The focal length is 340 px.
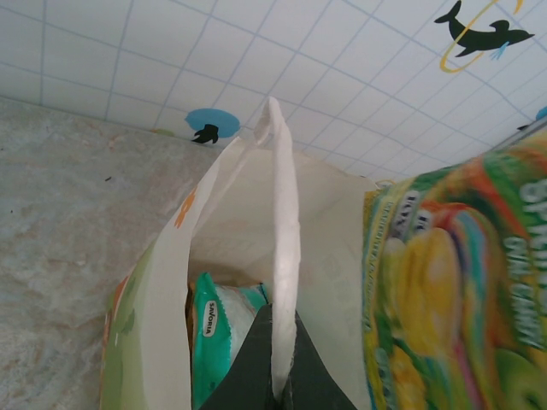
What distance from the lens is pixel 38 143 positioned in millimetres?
400

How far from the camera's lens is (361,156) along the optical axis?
0.701 meters

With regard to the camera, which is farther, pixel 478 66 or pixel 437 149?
pixel 437 149

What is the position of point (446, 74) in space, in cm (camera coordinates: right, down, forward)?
(28.5, -21.6, 54.3)

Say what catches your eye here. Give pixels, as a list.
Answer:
- teal snack [214,337]

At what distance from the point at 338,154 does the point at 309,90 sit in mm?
192

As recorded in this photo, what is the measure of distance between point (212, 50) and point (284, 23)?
0.098m

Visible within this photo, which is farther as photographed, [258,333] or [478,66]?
[478,66]

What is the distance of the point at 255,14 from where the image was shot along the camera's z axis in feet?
1.316

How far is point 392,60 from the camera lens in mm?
499

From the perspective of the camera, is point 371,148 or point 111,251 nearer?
point 111,251

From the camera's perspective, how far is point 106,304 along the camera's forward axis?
35.0 cm

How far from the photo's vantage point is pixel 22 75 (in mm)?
411

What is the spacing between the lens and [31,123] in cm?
40.8

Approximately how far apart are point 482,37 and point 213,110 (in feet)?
1.371

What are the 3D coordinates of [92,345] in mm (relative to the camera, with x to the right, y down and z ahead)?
(-176, 136, 325)

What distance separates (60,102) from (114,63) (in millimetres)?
102

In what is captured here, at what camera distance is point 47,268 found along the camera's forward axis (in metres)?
0.338
